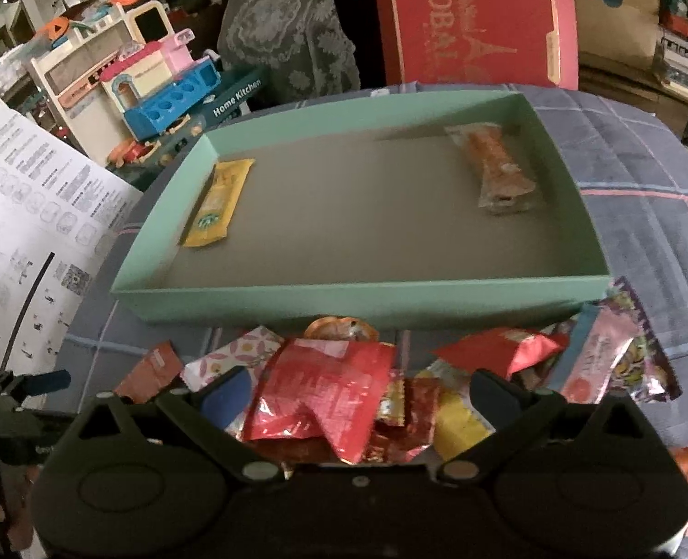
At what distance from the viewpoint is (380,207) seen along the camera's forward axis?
0.987 feet

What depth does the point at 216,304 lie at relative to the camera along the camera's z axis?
0.235 m

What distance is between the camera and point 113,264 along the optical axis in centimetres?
37.4

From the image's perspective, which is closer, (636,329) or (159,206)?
(636,329)

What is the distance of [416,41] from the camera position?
18.20 inches

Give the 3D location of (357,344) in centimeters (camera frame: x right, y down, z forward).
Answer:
(0.8, 3.9, 20.6)

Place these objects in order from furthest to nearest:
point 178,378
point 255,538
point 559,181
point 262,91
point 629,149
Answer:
point 262,91 → point 629,149 → point 178,378 → point 559,181 → point 255,538

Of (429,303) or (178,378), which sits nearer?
(429,303)

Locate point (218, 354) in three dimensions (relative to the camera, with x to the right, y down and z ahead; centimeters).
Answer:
(-8.5, 5.0, 21.5)

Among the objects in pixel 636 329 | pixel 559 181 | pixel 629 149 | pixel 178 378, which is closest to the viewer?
pixel 636 329

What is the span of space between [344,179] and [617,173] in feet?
0.974

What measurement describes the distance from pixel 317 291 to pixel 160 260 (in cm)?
21.0

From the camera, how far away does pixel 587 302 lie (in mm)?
173

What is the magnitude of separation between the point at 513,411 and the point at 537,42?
57.9 centimetres

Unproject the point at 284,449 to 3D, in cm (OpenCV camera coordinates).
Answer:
(-3.6, 9.8, 17.9)

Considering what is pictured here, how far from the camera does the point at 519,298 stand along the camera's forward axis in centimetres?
18.0

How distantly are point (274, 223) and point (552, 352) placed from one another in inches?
10.32

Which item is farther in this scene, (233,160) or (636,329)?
(233,160)

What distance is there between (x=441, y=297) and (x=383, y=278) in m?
0.073

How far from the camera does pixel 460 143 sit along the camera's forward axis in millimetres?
313

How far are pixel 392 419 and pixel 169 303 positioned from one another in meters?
0.191

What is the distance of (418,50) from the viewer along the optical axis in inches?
18.55

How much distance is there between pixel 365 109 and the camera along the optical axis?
335 millimetres
